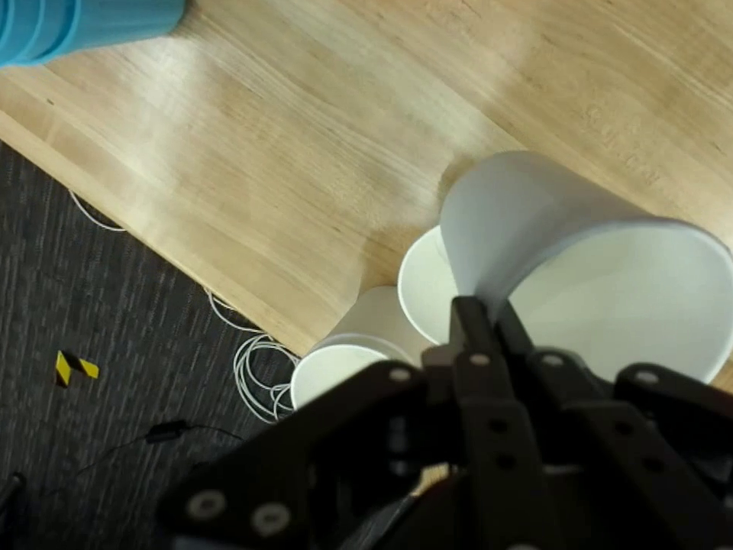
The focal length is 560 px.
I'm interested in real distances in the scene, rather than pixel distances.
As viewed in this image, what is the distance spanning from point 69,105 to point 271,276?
0.187 m

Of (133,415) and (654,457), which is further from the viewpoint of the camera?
(133,415)

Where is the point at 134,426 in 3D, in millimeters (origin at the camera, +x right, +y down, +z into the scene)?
(-780, 510, 1910)

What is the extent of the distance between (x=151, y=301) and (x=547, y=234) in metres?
1.677

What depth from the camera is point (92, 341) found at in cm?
180.4

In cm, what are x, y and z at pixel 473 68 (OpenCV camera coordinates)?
(6.4, -12.3, 33.2)

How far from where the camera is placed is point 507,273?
0.504 feet

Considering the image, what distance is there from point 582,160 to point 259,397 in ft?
5.008

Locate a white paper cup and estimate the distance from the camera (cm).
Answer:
(543, 198), 17.2 cm

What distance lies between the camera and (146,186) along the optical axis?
419mm

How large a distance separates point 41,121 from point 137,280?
1327 mm

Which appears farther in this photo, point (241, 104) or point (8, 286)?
point (8, 286)

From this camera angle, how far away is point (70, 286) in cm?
173.7

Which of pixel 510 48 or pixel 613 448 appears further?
pixel 510 48

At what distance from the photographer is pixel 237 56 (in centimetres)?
36.4

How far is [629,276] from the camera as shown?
19.8 cm

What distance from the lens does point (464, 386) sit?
115 mm

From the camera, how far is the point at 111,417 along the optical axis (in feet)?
6.300
